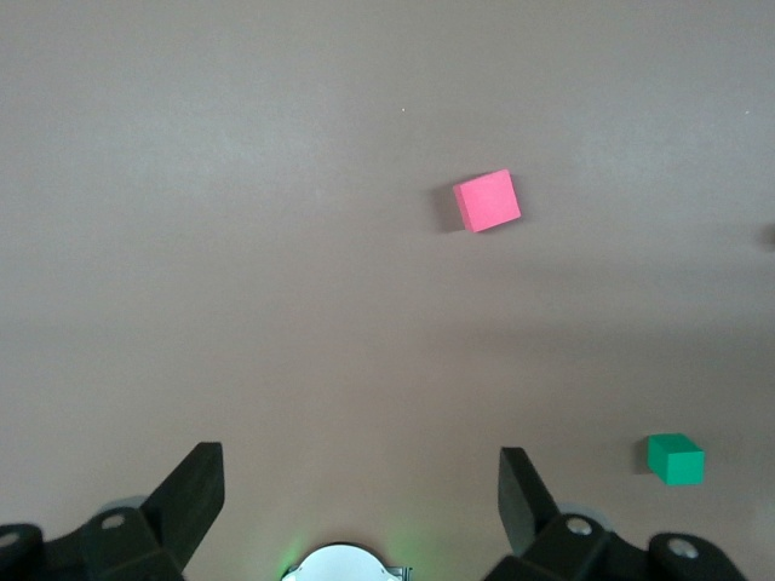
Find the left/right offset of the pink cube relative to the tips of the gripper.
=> right 12.5 cm
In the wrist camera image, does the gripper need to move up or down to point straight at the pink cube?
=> up
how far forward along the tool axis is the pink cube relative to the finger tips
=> ~40.6 cm
